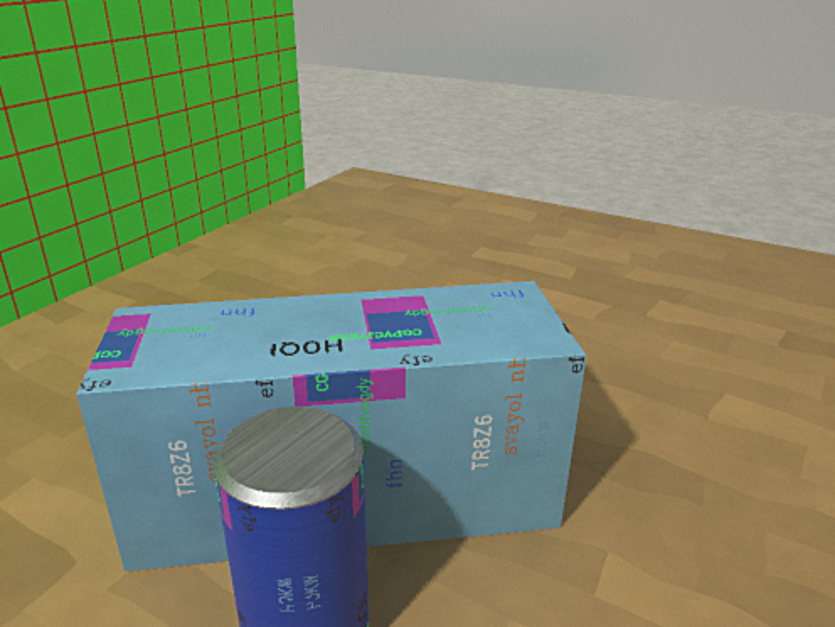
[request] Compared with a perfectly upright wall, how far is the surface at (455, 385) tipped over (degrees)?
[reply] 0
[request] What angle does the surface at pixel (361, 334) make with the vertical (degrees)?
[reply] 90
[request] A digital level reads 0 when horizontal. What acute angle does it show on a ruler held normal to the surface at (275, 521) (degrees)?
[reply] 0
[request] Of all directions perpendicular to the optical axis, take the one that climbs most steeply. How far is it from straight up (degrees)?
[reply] 29
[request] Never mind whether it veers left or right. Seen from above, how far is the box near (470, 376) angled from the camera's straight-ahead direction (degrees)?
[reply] 80
